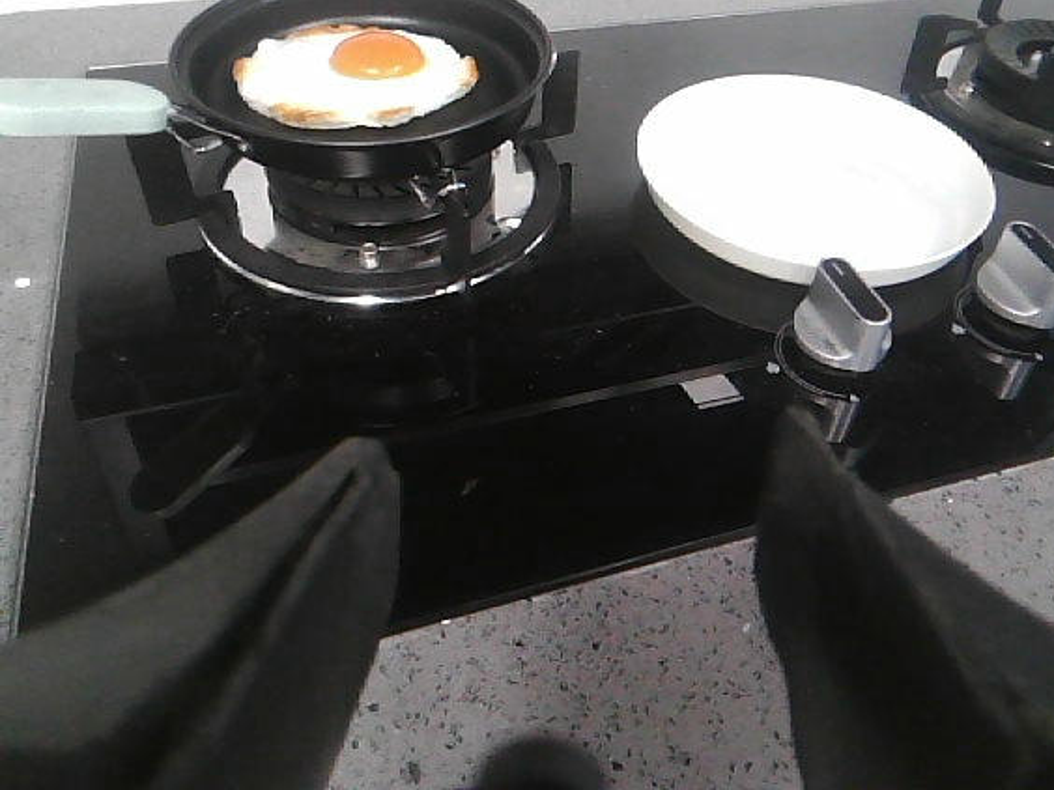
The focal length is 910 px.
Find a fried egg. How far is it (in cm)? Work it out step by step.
Location: (329, 75)
Endpoints: (234, 76), (477, 76)
Size in the image = 477 - 234 = 243 px
Actual size ≈ 10.7 cm
Distance from the camera = focal length · actual size / size in the image = 910 · 10.7 / 243 = 40.1 cm
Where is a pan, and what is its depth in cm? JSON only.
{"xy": [492, 28], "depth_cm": 45.1}
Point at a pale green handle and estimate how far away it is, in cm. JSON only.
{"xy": [51, 107], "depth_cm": 30.7}
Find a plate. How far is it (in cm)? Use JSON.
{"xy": [787, 172], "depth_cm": 50.5}
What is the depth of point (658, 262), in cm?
44.3
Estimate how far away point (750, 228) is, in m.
0.461
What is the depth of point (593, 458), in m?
0.350
